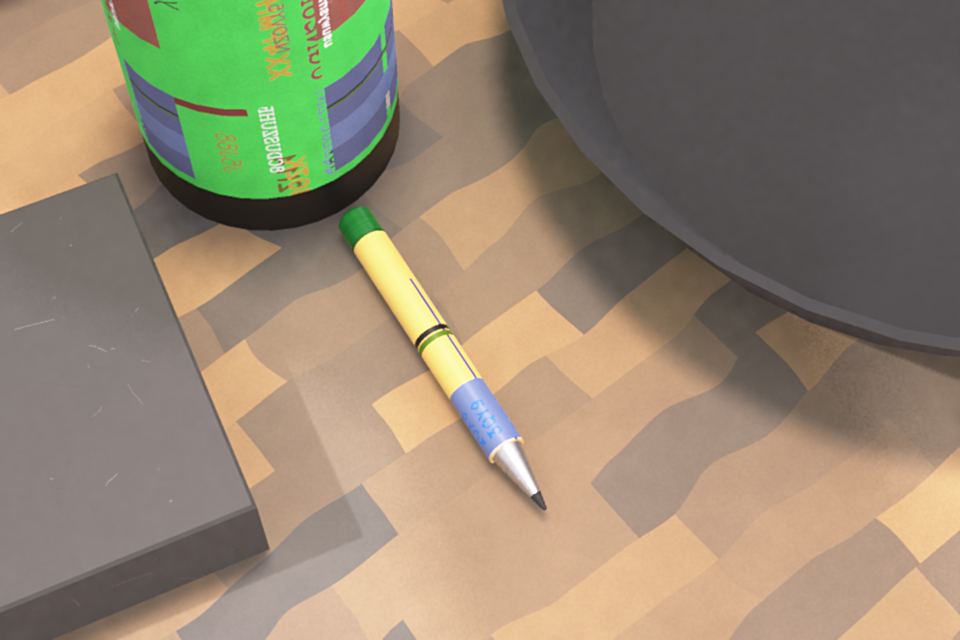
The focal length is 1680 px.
### Tell me whether pixel column 370, row 20 is closer to the camera than pixel column 52, row 9. Reply YES or NO.
YES

### Depth order question: does pixel column 862, row 555 come after pixel column 673, row 44 going away from the camera? Reply YES or NO.
NO

### the camera and the pen at pixel column 439, row 348 less than 84 centimeters apart? Reply YES or NO.
YES

### Check: pixel column 800, row 130 nearer than 30 centimeters to camera? Reply YES or NO.
NO

### Give the depth of pixel column 800, row 218 relative to the camera.
41.9 centimeters

### How far apart are pixel column 370, row 20 and the pen at pixel column 439, row 348 in real space, point to point?
7.8 centimeters

